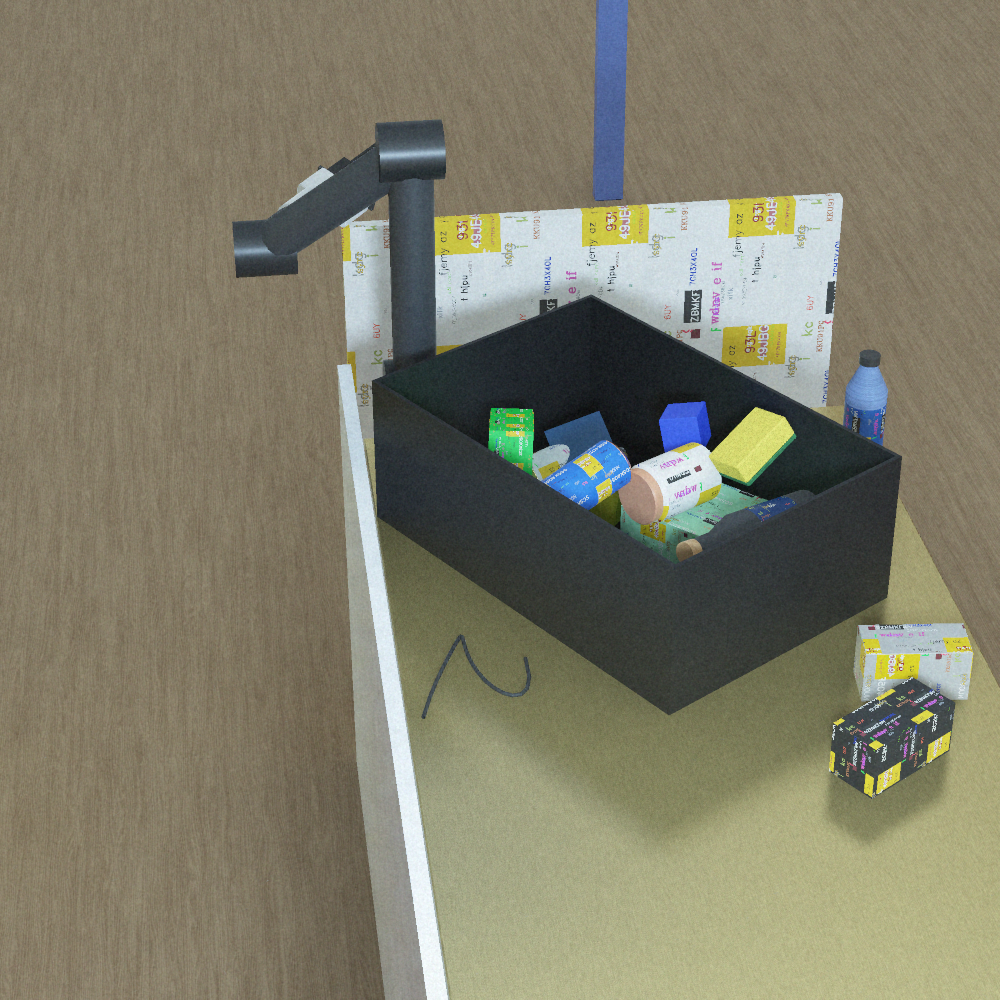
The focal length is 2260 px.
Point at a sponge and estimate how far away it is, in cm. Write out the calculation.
Location: (752, 446)
Edges: (723, 476), (781, 416)
Size in the image = sqrt((781 - 723)^2 + (476 - 416)^2) = 83 px
Actual size: about 10.9 cm
Depth = focal length * actual size / size in the image = 2260 * 10.9 / 83 = 296.8 cm
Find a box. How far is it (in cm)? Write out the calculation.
Location: (913, 657)
Edges: (854, 662), (971, 661)
Size in the image = sqrt((971 - 854)^2 + (662 - 661)^2) = 117 px
Actual size: about 14.3 cm
Depth = focal length * actual size / size in the image = 2260 * 14.3 / 117 = 276.2 cm
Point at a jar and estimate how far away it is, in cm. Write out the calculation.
Location: (670, 484)
Edges: (622, 504), (713, 465)
Size in the image = sqrt((713 - 622)^2 + (504 - 465)^2) = 99 px
Actual size: about 13.3 cm
Depth = focal length * actual size / size in the image = 2260 * 13.3 / 99 = 303.6 cm
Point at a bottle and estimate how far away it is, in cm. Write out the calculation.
Location: (866, 398)
Edges: (845, 394), (886, 398)
Size in the image = sqrt((886 - 845)^2 + (398 - 394)^2) = 41 px
Actual size: about 5.8 cm
Depth = focal length * actual size / size in the image = 2260 * 5.8 / 41 = 319.7 cm
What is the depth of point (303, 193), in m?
3.27
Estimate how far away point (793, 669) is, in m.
2.88
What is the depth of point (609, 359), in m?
3.31
